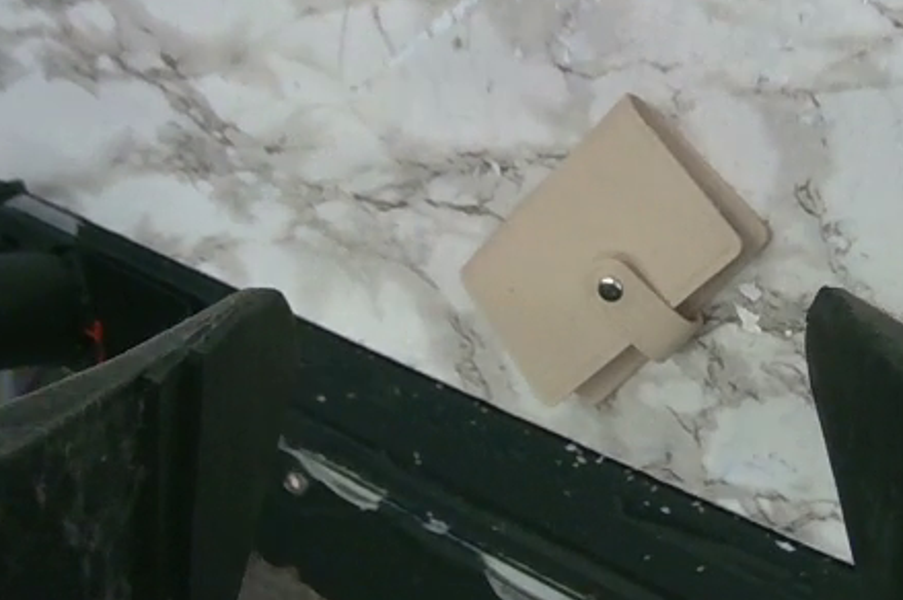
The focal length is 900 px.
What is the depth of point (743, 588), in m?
0.338
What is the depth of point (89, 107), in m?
0.500
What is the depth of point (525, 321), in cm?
35.6
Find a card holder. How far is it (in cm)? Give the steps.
Pixel: (593, 278)
Edge pixels: (514, 360), (709, 165)
Apparent size = √((709 - 514)² + (360 - 165)²) = 276 px
Real size ≈ 10.9 cm
Depth = focal length · real size / apparent size = 900 · 10.9 / 276 = 35.5 cm
